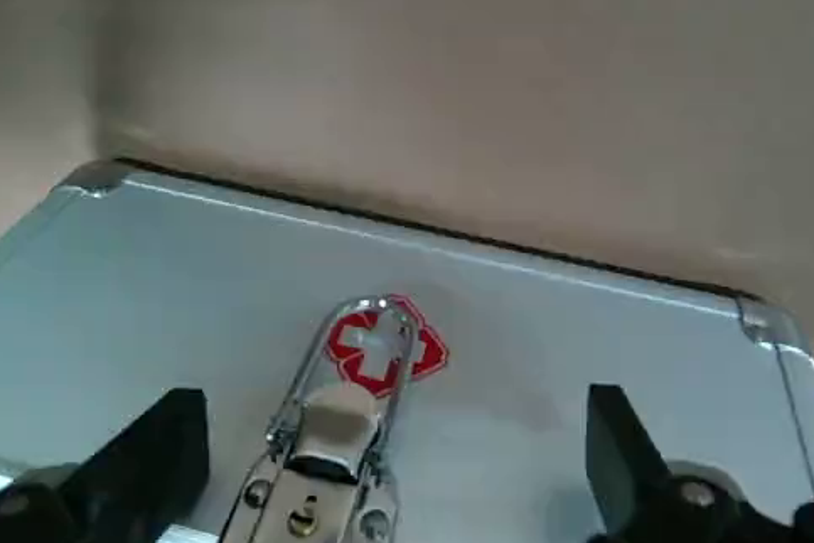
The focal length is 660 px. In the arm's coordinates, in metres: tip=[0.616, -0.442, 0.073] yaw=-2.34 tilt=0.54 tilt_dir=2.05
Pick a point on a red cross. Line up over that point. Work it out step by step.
Red cross: pixel (383, 343)
Going straight down, the gripper lands at: (399, 393)
Gap right in the image ≈ -0.009 m
Gap up in the image ≈ -0.001 m
Image right, in the arm's axes = (cos(yaw), sin(yaw)) = (cos(-2.34), sin(-2.34)) = (-0.696, -0.718)
Image up, in the arm's axes = (-sin(yaw), cos(yaw)) = (0.718, -0.696)
Move = gap right × image right + gap up × image up = -0.009 × (-0.696, -0.718) + (-0.001) × (0.718, -0.696) = (0.006, 0.007) m
Target = tip + move = (0.616, -0.442) + (0.006, 0.007) = (0.622, -0.435) m
Distance to move = √(0.006² + 0.007²) = 0.009 m
Lined up already (within 0.02 m)? 0.009 < 0.02, so yes
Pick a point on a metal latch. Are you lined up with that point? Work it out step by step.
Metal latch: pixel (322, 469)
Going straight down, the gripper lands at: (399, 393)
Gap right in the image ≈ -0.011 m
Gap up in the image ≈ 0.004 m
Image right, in the arm's axes = (cos(yaw), sin(yaw)) = (cos(-2.34), sin(-2.34)) = (-0.696, -0.718)
Image up, in the arm's axes = (-sin(yaw), cos(yaw)) = (0.718, -0.696)
Move = gap right × image right + gap up × image up = -0.011 × (-0.696, -0.718) + 0.004 × (0.718, -0.696) = (0.011, 0.005) m
Target = tip + move = (0.616, -0.442) + (0.011, 0.005) = (0.627, -0.437) m
Distance to move = √(0.011² + 0.005²) = 0.012 m
Lined up (within 0.02 m)? 0.012 < 0.02, so yes
